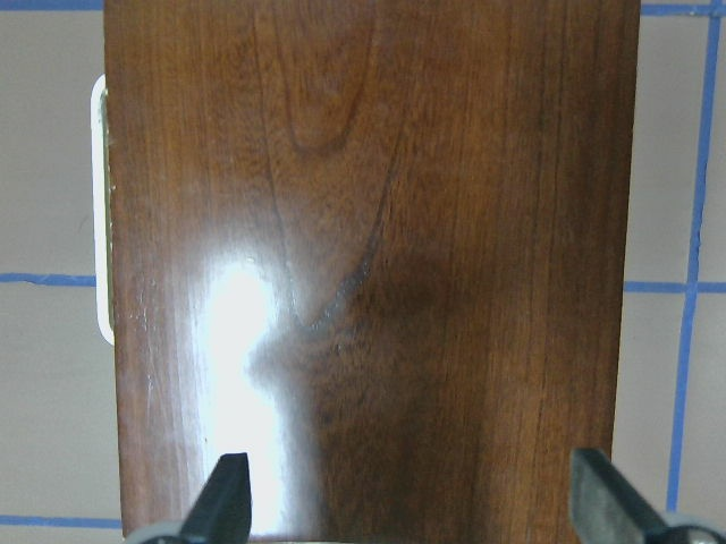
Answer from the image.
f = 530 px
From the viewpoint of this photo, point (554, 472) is 27.3 cm away.
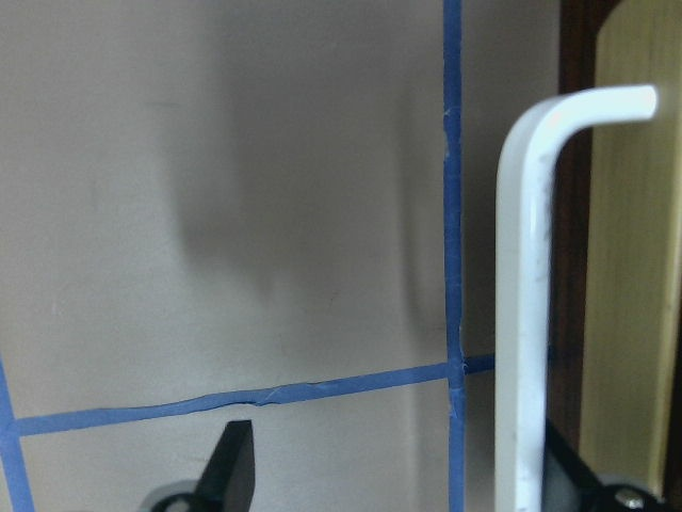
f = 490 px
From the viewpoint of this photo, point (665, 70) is 13.3 cm away.
